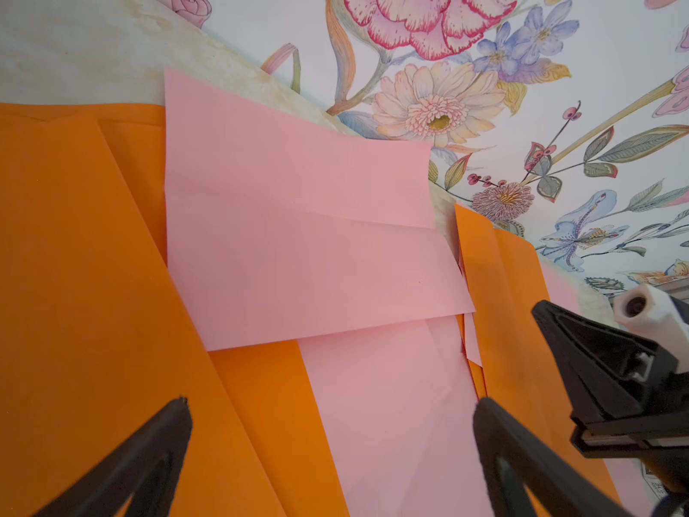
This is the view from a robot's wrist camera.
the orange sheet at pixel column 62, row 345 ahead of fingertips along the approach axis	4.1 cm.
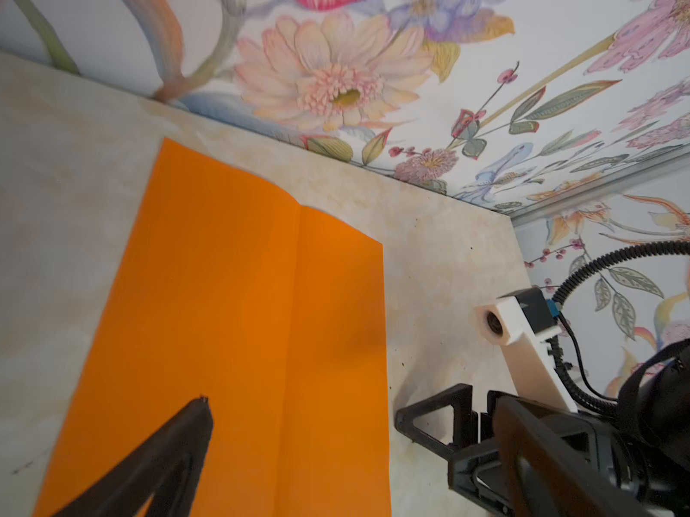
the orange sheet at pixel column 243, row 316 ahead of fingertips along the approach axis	8.7 cm.
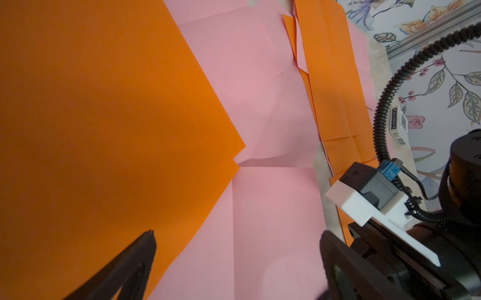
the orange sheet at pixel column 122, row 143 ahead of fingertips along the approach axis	6.0 cm.
